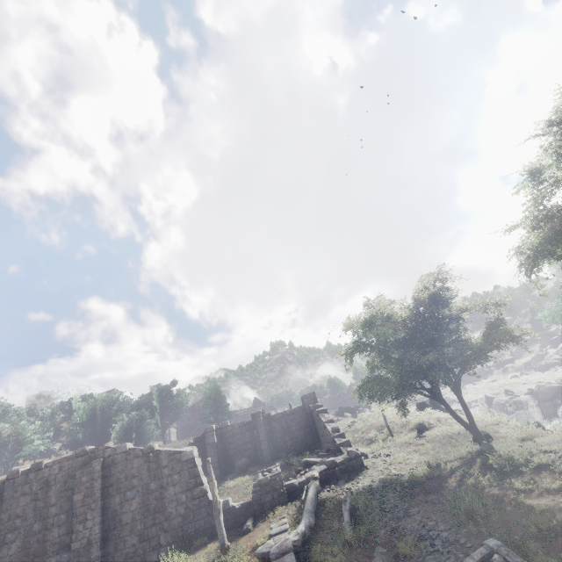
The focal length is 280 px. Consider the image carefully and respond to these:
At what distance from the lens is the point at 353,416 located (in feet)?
133

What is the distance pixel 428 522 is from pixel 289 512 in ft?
22.9

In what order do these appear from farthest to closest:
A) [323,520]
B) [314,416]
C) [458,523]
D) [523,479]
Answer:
[314,416], [323,520], [523,479], [458,523]

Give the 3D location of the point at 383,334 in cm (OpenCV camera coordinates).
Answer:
(556, 289, 1527)

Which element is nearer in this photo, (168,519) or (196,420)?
(168,519)

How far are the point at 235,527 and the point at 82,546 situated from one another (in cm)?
735

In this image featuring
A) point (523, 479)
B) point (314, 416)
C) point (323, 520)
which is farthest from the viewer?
point (314, 416)

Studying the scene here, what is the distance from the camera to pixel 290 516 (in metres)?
13.4

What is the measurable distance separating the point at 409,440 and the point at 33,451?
76988 millimetres

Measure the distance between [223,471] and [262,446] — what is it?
368cm

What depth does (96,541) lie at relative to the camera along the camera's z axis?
45.2 feet

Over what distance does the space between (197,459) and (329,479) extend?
7632 mm

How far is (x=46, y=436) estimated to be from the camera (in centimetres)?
6781

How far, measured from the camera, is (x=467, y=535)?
8586 millimetres

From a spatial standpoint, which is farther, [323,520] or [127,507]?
[127,507]

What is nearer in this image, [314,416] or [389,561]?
[389,561]

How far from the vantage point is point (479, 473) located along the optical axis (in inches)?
454

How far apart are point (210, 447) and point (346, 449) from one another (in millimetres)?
12144

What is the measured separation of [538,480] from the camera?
9.87 m

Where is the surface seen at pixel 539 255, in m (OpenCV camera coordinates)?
(8.90, -0.89, 9.67)

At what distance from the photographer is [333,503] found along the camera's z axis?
1331 centimetres

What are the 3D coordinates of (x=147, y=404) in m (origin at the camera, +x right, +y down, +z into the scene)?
(-26.29, 24.22, 55.16)

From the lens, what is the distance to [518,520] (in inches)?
329
